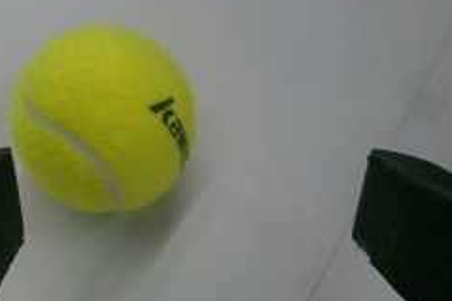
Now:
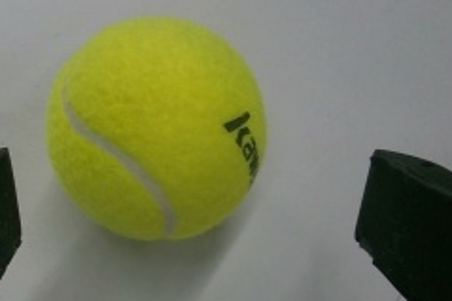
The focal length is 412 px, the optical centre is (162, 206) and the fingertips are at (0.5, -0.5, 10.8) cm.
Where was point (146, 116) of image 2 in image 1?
[85, 102]
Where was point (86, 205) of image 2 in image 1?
[43, 181]
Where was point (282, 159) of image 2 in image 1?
[224, 146]
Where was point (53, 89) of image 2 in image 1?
[14, 88]
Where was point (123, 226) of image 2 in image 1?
[75, 198]
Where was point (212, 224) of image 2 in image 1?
[155, 195]
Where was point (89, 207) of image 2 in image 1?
[46, 182]
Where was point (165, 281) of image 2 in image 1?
[121, 251]
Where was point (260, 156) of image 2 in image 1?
[188, 135]
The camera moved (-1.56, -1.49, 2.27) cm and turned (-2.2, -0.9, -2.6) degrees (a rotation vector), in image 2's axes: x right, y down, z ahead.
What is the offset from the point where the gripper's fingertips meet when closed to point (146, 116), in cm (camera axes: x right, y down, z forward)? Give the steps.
Same point in image 1: (85, 102)
Lens distortion: small
Without the rotation = (85, 102) rotated by (2.2, 0.9, 2.6) degrees = (96, 82)
Disparity in x = 96 - 146 = -50 px
Pixels from centre = 96 - 162 = -66 px
Depth = (focal length * move right - pixels from centre * move ahead) / disparity = (412 * (-1.56) - (-66) * 2.27) / (-50) = (-642.72 - (-149.82)) / (-50) = -492.9 / (-50) = 9.9 cm
Right of the camera = (x - centre x) * depth / focal length = (146 - 162) * 9.9 / 412 = -0.4 cm
Down from the camera = (y - centre y) * depth / focal length = (116 - 206) * 9.9 / 412 = -2.2 cm
Offset = (right, down, depth) - fingertips = (-0.4, -2.2, 9.9) - (0.5, -0.5, 10.8) = (-0.9, -1.7, -0.9) cm
Would the fingertips close on that exact spot? no
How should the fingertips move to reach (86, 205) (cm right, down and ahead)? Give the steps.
Same point in image 1: (43, 181)
Lens distortion: small
Without the rotation = (43, 181) rotated by (2.2, 0.9, 2.6) degrees = (51, 160)
Disparity in y = 160 - 205 = -45 px
Pixels from centre = 160 - 206 = -46 px
Depth = (focal length * move down - pixels from centre * move ahead) / disparity = (412 * (-1.49) - (-46) * 2.27) / (-45) = (-613.88 - (-104.42)) / (-45) = -509.46 / (-45) = 11.3 cm
Right of the camera = (x - centre x) * depth / focal length = (86 - 162) * 11.3 / 412 = -2.1 cm
Down from the camera = (y - centre y) * depth / focal length = (205 - 206) * 11.3 / 412 = 0.0 cm
Offset = (right, down, depth) - fingertips = (-2.1, 0.0, 11.3) - (0.5, -0.5, 10.8) = (-2.6, 0.5, 0.5) cm
Would the fingertips close on that exact spot? maybe
